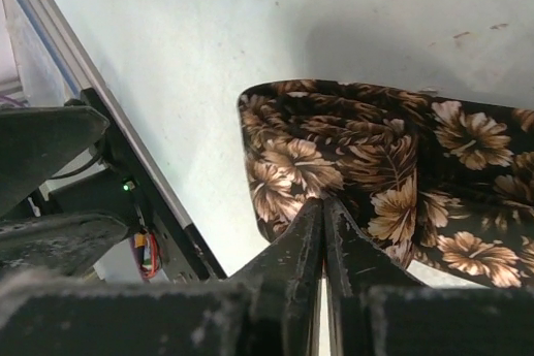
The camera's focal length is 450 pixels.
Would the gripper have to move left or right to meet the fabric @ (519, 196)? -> Right.
